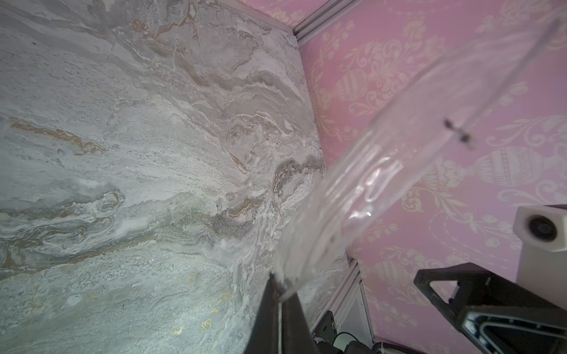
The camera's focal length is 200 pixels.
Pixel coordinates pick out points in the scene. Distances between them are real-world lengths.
**Please estimate how far the spot at x=80, y=312 lies from the spot at x=267, y=66.**
approximately 0.500 m

**Say how far the spot at x=372, y=70 is from the spot at x=144, y=32.**
approximately 0.520 m

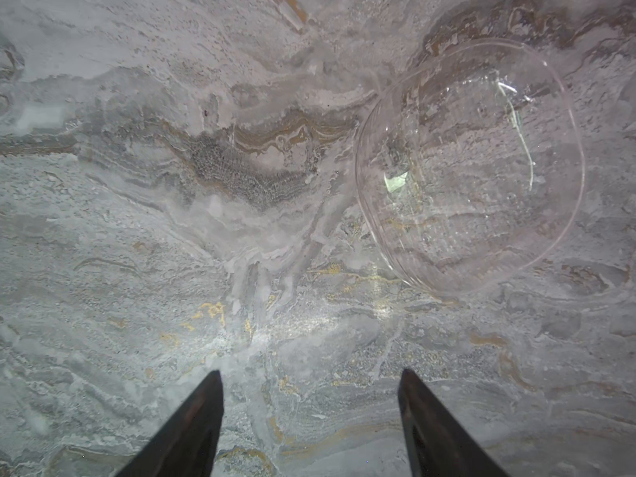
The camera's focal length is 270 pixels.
**Please estimate how far the spot at x=582, y=114 lies from the spot at x=177, y=392.**
approximately 0.366 m

**Say how far the spot at x=93, y=242 is from the spot at x=389, y=228.**
approximately 0.225 m

